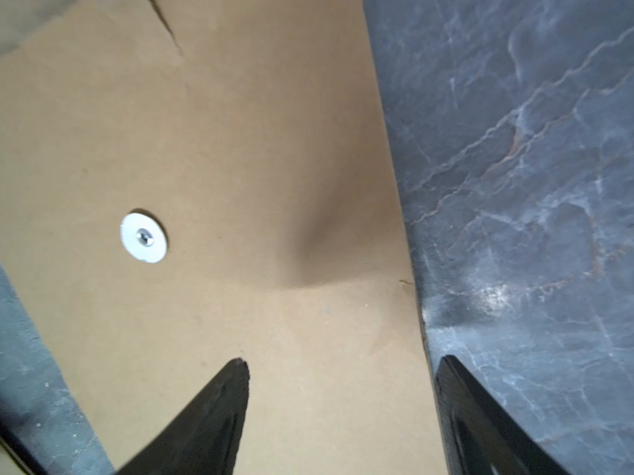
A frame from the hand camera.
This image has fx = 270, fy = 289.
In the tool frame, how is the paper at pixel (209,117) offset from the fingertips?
55 mm left / 78 mm up / 53 mm forward
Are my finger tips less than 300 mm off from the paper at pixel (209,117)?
Yes
